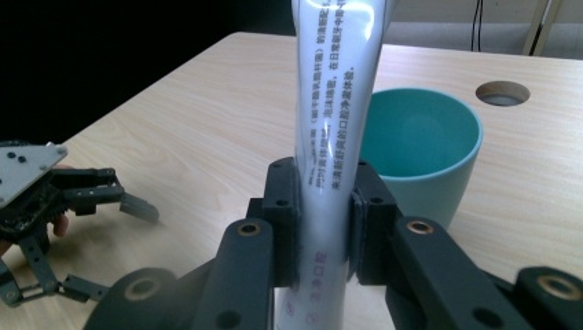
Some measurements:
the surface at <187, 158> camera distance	15.1 inches
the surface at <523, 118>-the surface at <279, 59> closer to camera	the surface at <523, 118>
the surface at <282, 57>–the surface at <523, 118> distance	14.6 inches
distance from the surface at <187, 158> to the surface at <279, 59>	10.1 inches
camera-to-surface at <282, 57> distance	21.0 inches
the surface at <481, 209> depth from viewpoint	9.4 inches
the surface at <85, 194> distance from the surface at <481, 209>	13.7 inches
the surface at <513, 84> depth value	13.4 inches
